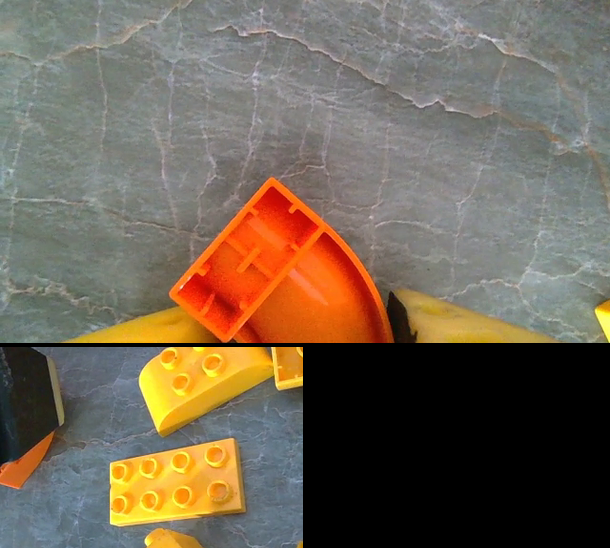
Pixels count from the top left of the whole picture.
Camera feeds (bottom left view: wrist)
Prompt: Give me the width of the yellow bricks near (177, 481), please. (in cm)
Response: 3.3 cm

